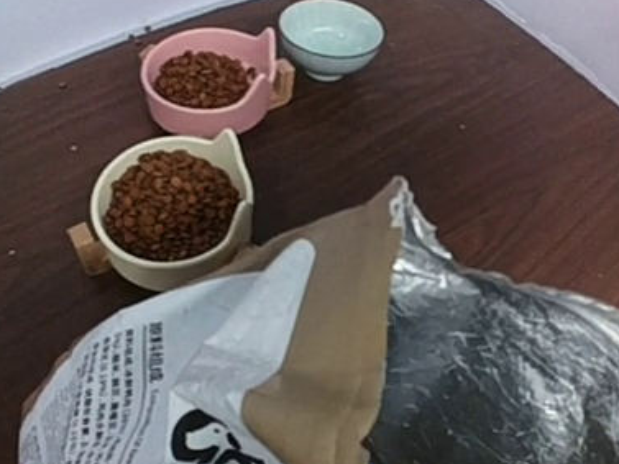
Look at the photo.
Q: Find how much deeper the point at <252, 7> is than the point at <605, 286> in this image. Report lengths in centimeters.
A: 20.3 centimeters
Q: Can you measure the point at <87, 315> to the point at <345, 123>, in centimeters?
A: 31.1 centimeters
Q: how much deeper in the frame is the point at <345, 123> than the point at <596, 272>
Report lengths in centimeters.
A: 7.6 centimeters
Q: depth from camera for the point at <87, 315>
Report lengths in centimeters.
A: 40.6 centimeters
Q: Find the depth of the point at <421, 164>. Report lengths in centimeters.
A: 53.3 centimeters
Q: What's the range from the camera to the point at <509, 246>, in centimeters?
A: 48.7 centimeters
Q: What is the direct line distance between the point at <509, 246> and the point at <596, 272>, in centimeters?
A: 9.4 centimeters
Q: how far the point at <421, 164> from the point at <252, 7>
Report lengths in centimeters.
A: 32.3 centimeters
